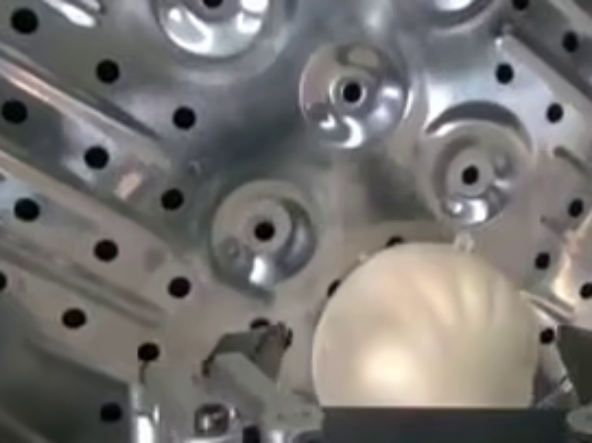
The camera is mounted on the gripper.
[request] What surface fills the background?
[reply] Shiny metal with holes and round dimples
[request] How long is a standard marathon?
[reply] About 42.2 kilometers
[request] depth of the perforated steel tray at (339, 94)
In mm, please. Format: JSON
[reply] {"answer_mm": 221}
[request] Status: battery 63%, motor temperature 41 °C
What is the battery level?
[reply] 63%
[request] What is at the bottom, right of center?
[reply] A smooth, cream-colored rounded object
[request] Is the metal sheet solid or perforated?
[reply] It is perforated with many round holes.
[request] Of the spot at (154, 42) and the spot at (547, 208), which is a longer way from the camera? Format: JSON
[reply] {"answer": "spot at (547, 208)"}
